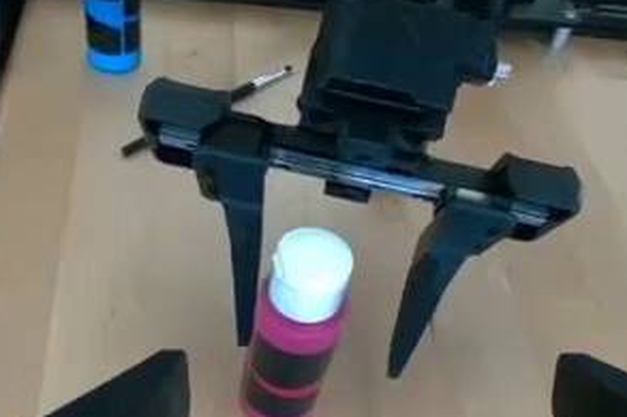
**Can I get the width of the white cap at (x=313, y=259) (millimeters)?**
roughly 26 millimeters

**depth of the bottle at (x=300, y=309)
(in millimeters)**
roughly 240 millimeters

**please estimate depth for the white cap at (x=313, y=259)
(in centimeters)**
roughly 23.5 centimeters

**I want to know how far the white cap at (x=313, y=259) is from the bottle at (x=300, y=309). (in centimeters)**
roughly 1.8 centimeters

